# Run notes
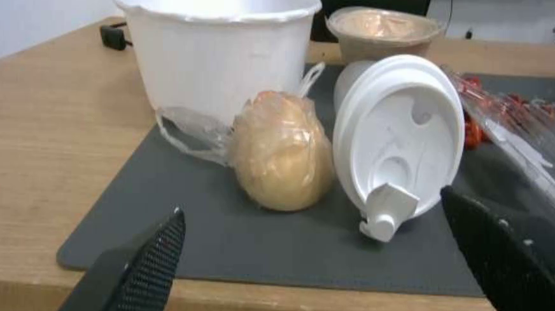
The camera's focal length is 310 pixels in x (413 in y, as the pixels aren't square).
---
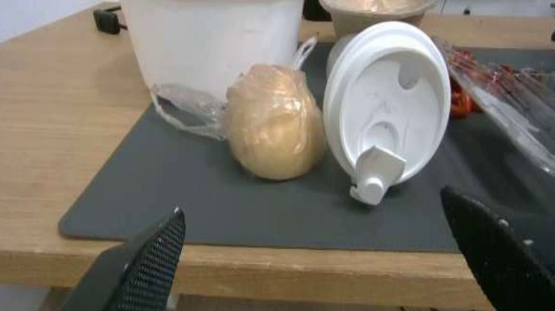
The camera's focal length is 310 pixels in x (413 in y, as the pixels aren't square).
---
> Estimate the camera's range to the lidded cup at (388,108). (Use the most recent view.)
Along the camera's viewing axis, the lidded cup at (388,108) is 0.209 m out.
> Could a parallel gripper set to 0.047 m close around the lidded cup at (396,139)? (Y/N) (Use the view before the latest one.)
N.
